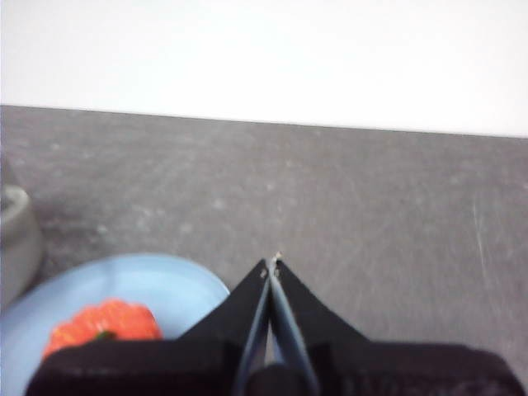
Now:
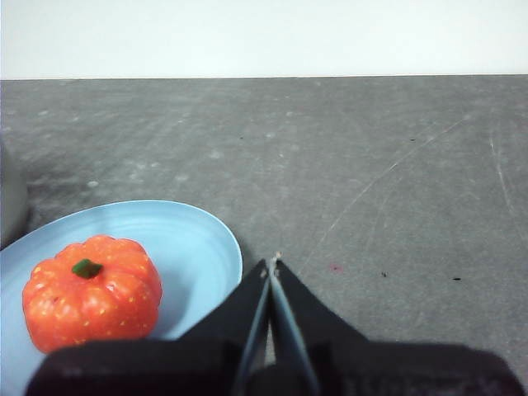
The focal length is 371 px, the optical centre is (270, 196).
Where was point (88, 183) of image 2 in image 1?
[98, 229]
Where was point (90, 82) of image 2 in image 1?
[100, 115]
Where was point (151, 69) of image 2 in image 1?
[160, 107]
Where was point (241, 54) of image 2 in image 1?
[246, 100]
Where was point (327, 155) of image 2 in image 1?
[322, 212]
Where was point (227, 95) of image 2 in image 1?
[231, 139]
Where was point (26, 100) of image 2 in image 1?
[39, 131]
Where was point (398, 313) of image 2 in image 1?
hidden
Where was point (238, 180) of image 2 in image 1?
[238, 233]
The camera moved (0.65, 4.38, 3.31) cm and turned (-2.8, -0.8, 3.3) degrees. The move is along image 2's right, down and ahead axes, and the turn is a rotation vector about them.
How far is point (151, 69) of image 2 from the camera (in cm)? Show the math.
Same point in image 1: (160, 107)
Lens distortion: small
Corrected for the turn = (160, 107) rotated by (2.8, 0.8, -3.3) degrees = (159, 94)
Disparity in y = 94 - 69 = 25 px
Pixels from centre = 94 - 196 = -102 px
Depth = (focal length · move down - pixels from centre · move ahead) / disparity = (371 · 4.38 - (-102) · 3.31) / 25 = (1624.98 - (-337.62)) / 25 = 1962.6 / 25 = 78.5 cm
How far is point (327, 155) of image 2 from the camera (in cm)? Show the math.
Same point in image 1: (322, 212)
Lens distortion: small
Corrected for the turn = (322, 212) rotated by (2.8, 0.8, -3.3) degrees = (328, 191)
Disparity in y = 191 - 155 = 36 px
Pixels from centre = 191 - 196 = -5 px
Depth = (focal length · move down - pixels from centre · move ahead) / disparity = (371 · 4.38 - (-5) · 3.31) / 36 = (1624.98 - (-16.55)) / 36 = 1641.53 / 36 = 45.6 cm
